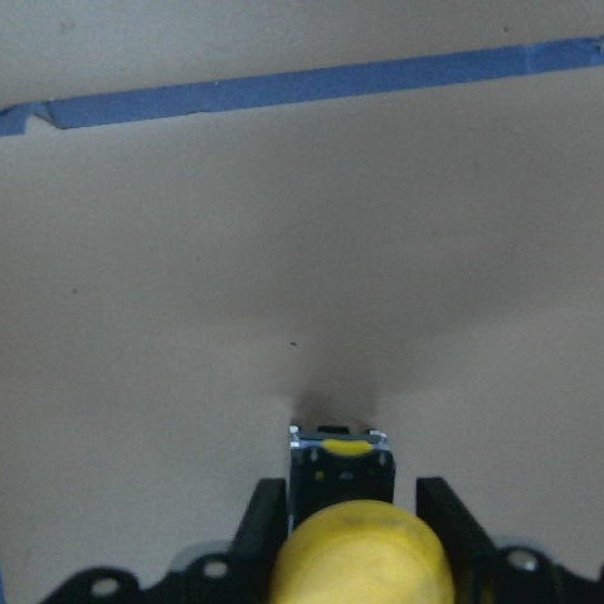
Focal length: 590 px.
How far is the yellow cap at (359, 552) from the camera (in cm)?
12.4
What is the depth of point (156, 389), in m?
0.192
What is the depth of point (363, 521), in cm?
12.3
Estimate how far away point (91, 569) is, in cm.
18.3
